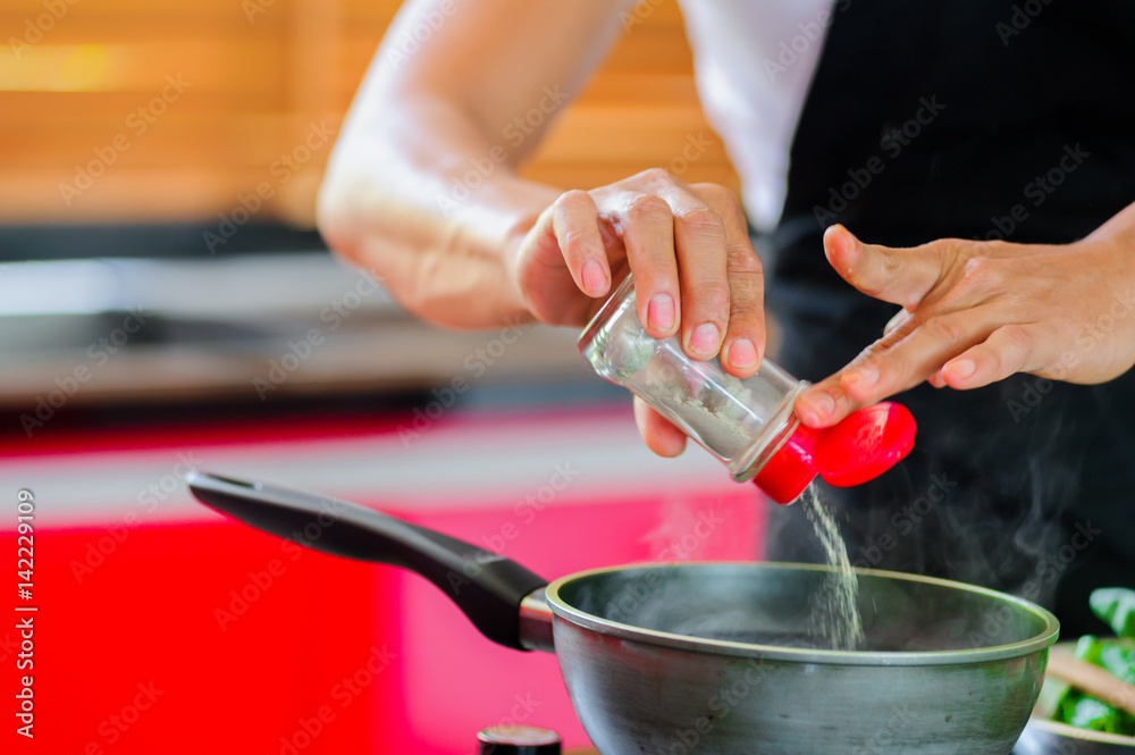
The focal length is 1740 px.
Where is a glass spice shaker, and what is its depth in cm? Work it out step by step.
Position in the image: (742, 409)
Edges: (581, 336), (885, 470)
Size in pixels = √((885 − 581)² + (470 − 336)²) = 332 px
Actual size ≈ 13.1 cm
Distance from the camera = focal length × actual size ÷ size in pixels = 1740 × 13.1 ÷ 332 = 68.7 cm
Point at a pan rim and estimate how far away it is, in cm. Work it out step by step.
Position in the image: (798, 652)
Edges: (548, 606), (1052, 638)
Size in pixels = √((1052 − 548)² + (638 − 606)²) = 505 px
Actual size ≈ 17.3 cm
Distance from the camera = focal length × actual size ÷ size in pixels = 1740 × 17.3 ÷ 505 = 59.6 cm
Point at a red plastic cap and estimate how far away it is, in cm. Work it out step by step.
Position in the image: (865, 444)
Edges: (820, 472), (913, 417)
Size in pixels = √((913 − 820)² + (472 − 417)²) = 108 px
Actual size ≈ 4.2 cm
Distance from the camera = focal length × actual size ÷ size in pixels = 1740 × 4.2 ÷ 108 = 67.7 cm
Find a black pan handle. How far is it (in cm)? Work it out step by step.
Position in the image: (380, 544)
Edges: (186, 476), (520, 598)
Size in pixels = √((520 − 186)² + (598 − 476)²) = 356 px
Actual size ≈ 15.4 cm
Distance from the camera = focal length × actual size ÷ size in pixels = 1740 × 15.4 ÷ 356 = 75.3 cm
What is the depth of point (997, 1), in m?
0.958
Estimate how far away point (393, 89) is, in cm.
103.3
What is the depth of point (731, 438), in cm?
68.5
